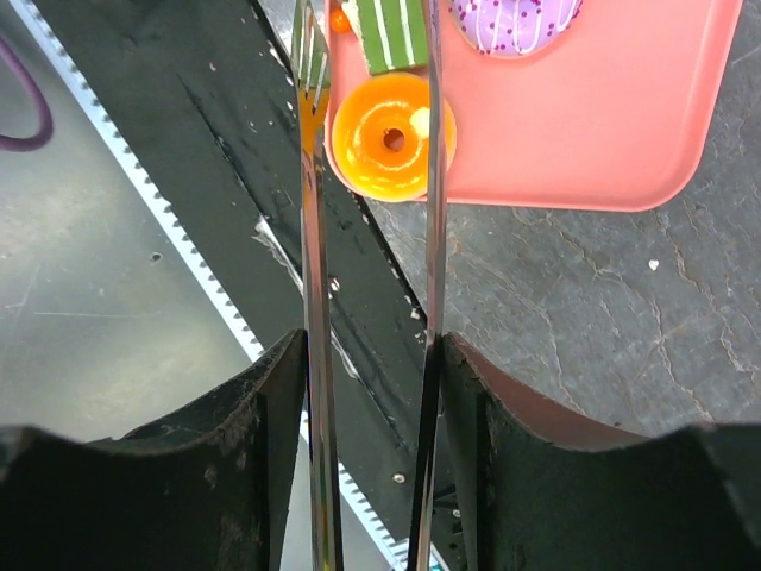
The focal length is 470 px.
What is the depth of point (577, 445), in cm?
6.2
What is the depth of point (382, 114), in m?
0.256
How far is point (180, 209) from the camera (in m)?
0.311
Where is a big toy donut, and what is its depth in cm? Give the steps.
Location: (503, 29)
Endpoints: (460, 28), (566, 28)
Apparent span = 566 - 460 = 106 px
Physical span ≈ 5.4 cm
Distance from the camera = focal length * physical span / apparent span = 470 * 5.4 / 106 = 23.9 cm
